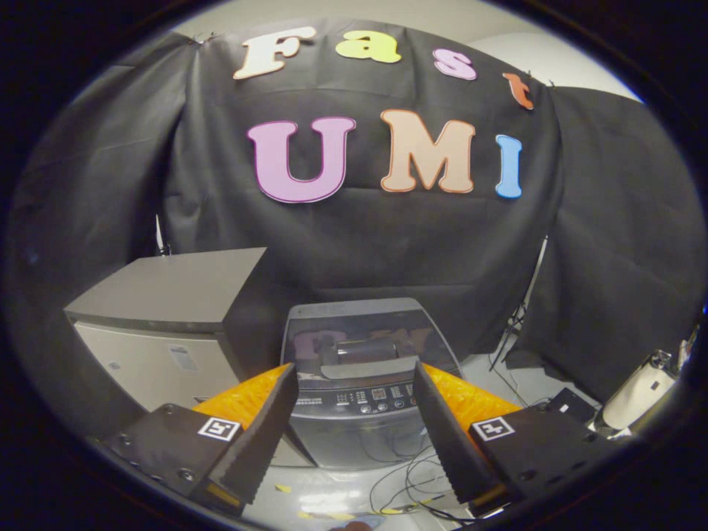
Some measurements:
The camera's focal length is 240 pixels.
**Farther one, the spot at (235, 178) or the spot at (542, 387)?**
The spot at (542, 387).

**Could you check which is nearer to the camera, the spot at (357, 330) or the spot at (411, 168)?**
The spot at (357, 330).

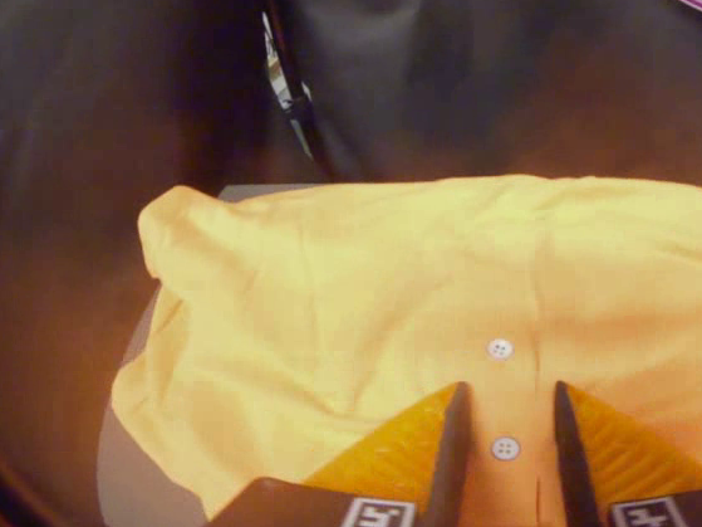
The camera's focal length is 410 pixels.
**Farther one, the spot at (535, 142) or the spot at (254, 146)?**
The spot at (535, 142).

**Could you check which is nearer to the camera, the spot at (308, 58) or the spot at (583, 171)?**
The spot at (308, 58).

